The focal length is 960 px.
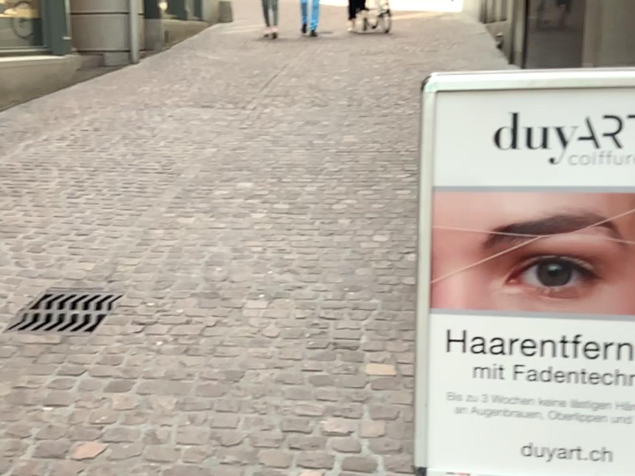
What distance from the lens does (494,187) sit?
212 cm

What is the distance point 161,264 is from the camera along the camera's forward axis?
14.9ft

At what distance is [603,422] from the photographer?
2.09 meters

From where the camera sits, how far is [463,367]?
83.5 inches

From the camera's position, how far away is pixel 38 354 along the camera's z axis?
3.51 metres

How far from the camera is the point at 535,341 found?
209 centimetres

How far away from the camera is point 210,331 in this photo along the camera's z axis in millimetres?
3726

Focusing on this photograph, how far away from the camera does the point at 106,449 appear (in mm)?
2825

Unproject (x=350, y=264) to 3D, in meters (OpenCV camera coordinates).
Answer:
(0.15, 0.12, 4.51)

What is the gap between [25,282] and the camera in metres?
4.31

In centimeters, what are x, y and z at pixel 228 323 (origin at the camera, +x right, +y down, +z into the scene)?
(-36, 34, 381)

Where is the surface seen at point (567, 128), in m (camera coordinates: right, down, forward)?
(0.53, -0.23, 2.11)
